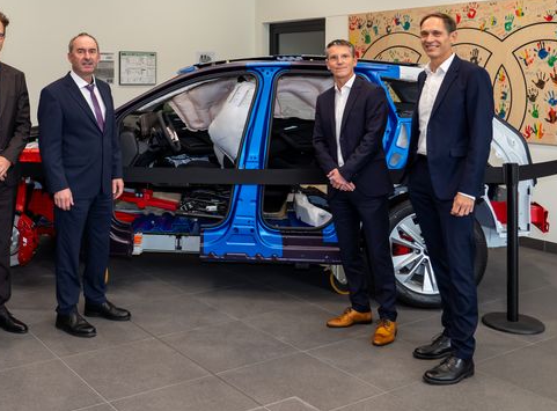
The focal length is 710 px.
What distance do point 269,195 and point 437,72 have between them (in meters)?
1.54

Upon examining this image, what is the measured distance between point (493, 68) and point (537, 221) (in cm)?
215

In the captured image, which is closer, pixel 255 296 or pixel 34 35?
pixel 255 296

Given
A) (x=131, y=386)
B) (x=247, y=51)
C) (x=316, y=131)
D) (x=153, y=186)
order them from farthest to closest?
(x=247, y=51)
(x=153, y=186)
(x=316, y=131)
(x=131, y=386)

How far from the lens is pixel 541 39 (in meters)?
5.90

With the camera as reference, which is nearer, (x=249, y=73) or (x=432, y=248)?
(x=432, y=248)

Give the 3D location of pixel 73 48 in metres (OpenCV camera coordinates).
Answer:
(-1.08, -0.83, 3.65)

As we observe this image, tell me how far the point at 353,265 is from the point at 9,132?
197 centimetres

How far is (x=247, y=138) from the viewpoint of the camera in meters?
4.29

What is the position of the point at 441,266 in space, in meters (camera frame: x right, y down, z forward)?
(0.78, 0.29, 3.48)

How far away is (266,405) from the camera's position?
10.1 ft

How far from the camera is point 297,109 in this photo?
436cm

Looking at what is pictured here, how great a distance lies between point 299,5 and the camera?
27.2ft

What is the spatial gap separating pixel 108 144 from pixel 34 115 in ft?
13.5

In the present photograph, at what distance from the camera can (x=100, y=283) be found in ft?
13.4

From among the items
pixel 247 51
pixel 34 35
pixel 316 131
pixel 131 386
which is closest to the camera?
pixel 131 386

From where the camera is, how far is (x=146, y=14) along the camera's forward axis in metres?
8.19

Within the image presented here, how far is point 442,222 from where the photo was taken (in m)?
3.34

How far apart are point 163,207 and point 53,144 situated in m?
1.10

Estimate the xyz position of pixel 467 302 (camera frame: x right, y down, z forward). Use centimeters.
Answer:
(86, 44, 333)

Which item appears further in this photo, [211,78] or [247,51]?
[247,51]

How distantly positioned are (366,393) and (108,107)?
1.99 m

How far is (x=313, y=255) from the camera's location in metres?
4.29
